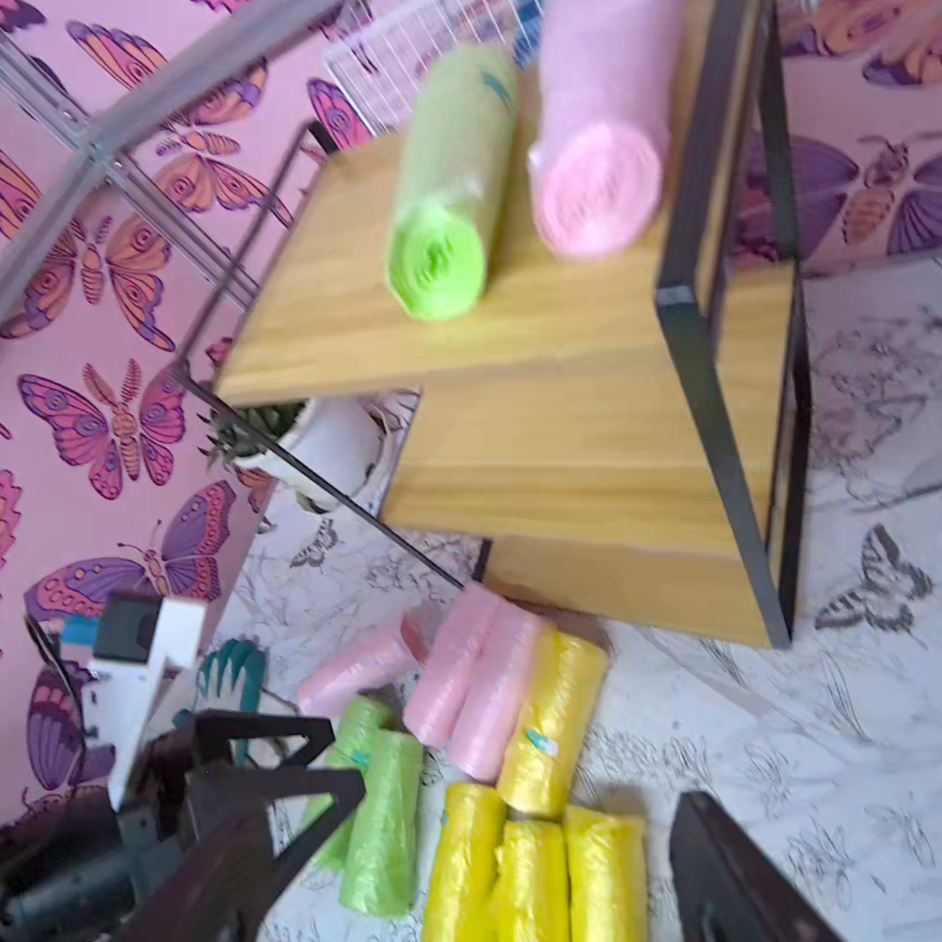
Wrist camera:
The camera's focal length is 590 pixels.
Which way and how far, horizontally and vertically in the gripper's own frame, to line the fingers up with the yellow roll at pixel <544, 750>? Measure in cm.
5.8 cm right, then 28.8 cm down
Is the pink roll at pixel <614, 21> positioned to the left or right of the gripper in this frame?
Right
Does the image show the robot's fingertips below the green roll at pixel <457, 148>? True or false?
True
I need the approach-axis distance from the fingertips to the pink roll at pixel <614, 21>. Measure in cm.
Around 21.4 cm
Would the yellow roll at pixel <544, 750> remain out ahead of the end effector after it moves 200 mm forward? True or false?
True
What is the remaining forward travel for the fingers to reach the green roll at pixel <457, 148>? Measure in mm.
Around 215 mm
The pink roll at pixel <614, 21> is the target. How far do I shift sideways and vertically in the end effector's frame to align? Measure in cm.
5.4 cm right, then 13.8 cm up
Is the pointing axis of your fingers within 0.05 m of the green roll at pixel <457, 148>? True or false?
False
